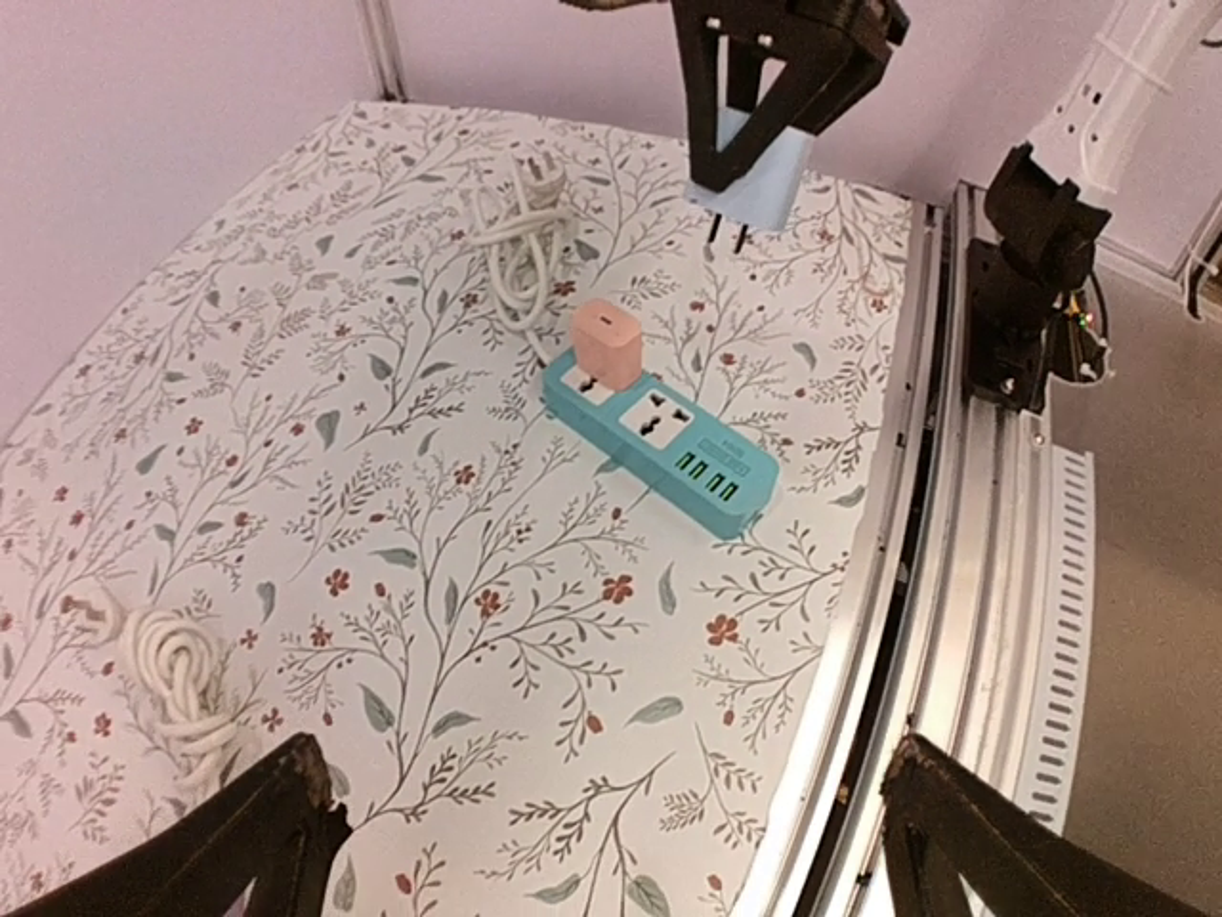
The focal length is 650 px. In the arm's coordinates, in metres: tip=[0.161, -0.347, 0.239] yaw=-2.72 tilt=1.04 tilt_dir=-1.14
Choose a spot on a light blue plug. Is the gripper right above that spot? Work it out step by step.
Light blue plug: pixel (663, 438)
Where the gripper would land: (614, 828)
Error right in the picture ≈ 0.029 m
Error up in the picture ≈ 0.213 m
Picture right, in the arm's axes = (cos(yaw), sin(yaw)) = (cos(-2.72), sin(-2.72)) = (-0.912, -0.409)
Picture up, in the arm's axes = (-sin(yaw), cos(yaw)) = (0.409, -0.912)
Move = error right * picture right + error up * picture up = 0.029 * (-0.912, -0.409) + 0.213 * (0.409, -0.912) = (0.061, -0.206) m
Goal = tip + move = (0.161, -0.347) + (0.061, -0.206) = (0.222, -0.553) m
Length of the move = sqrt(0.061^2 + (-0.206)^2) = 0.215 m
Lined up (within 0.02 m)? 0.215 >= 0.02, so no
